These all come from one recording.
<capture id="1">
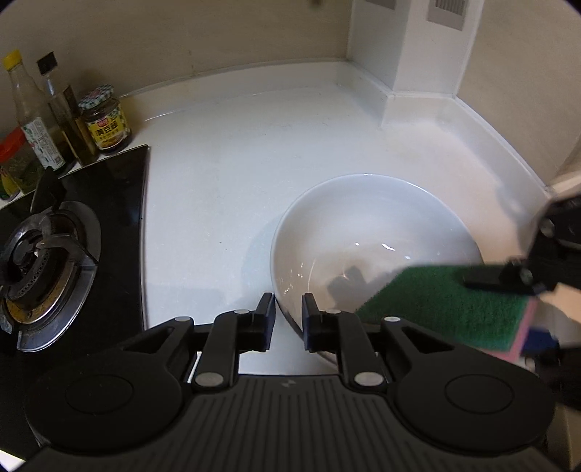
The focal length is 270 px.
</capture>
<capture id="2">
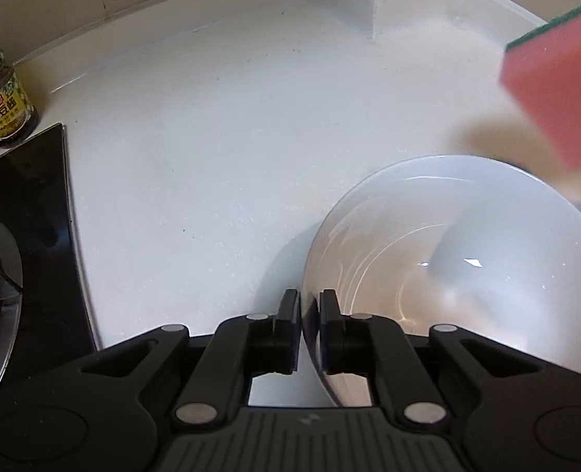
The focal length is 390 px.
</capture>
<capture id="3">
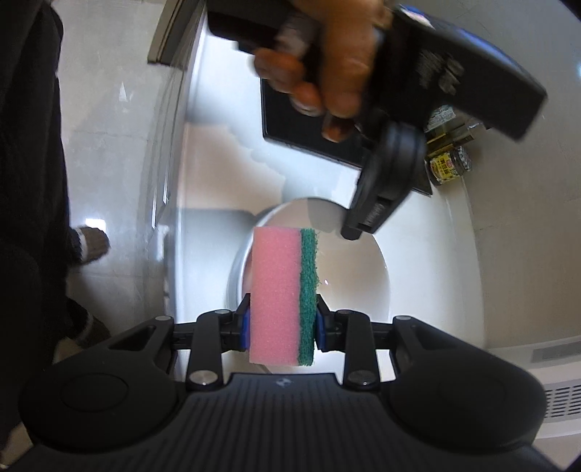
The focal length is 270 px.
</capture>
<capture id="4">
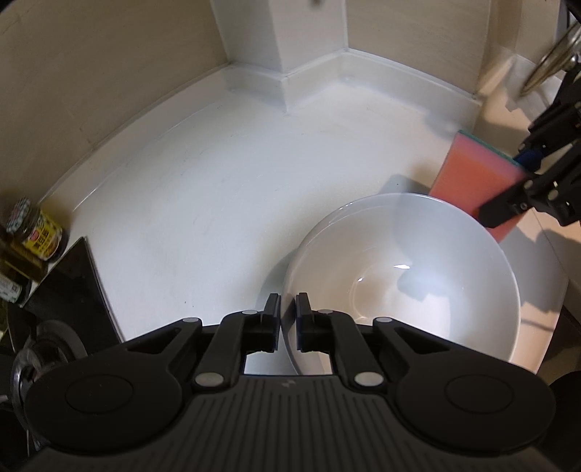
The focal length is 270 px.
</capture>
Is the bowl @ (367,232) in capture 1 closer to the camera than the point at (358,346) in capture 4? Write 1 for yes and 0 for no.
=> 0
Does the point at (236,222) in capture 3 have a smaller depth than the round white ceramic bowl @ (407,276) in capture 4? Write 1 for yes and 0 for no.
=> 0
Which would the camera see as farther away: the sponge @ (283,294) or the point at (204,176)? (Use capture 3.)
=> the point at (204,176)
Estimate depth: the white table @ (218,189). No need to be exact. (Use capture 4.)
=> about 32 centimetres
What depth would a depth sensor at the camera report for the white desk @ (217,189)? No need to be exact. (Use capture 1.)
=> about 30 centimetres
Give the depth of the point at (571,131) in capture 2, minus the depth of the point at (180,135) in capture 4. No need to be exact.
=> -28 centimetres
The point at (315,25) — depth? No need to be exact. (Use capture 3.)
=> about 12 centimetres
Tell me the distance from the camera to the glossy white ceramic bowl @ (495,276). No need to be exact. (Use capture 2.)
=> about 19 centimetres
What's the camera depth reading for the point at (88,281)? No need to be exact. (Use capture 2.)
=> about 26 centimetres
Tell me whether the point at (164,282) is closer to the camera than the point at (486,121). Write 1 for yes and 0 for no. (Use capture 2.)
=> 1
